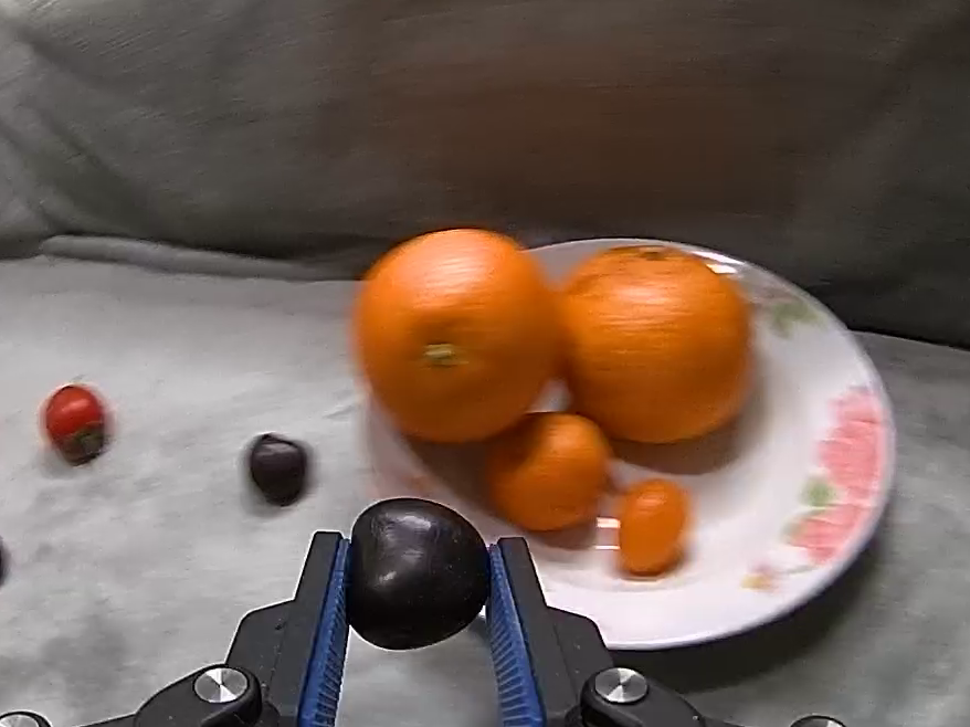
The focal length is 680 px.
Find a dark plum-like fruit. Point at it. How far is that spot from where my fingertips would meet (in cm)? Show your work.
Where the fingertips would meet: pixel (415, 571), depth ≈ 12.9 cm
Dark plum-like fruit: pixel (420, 571), depth ≈ 11.3 cm
Ahead = object depth - fingertip depth = 11.3 - 12.9 = -1.6 cm
Right of the fingertips ≈ 0.1 cm
Down from the fingertips ≈ -0.5 cm
Total distance = sqrt(ahead^2 + right^2 + down^2) = sqrt((-1.6)^2 + 0.1^2 + (-0.5)^2) = 1.7 cm
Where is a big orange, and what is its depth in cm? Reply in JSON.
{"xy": [457, 312], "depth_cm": 17.6}
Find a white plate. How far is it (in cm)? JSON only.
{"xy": [789, 491], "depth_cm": 19.0}
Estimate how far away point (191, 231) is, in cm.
37.1
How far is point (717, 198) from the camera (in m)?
0.247
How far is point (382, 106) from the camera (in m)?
0.261
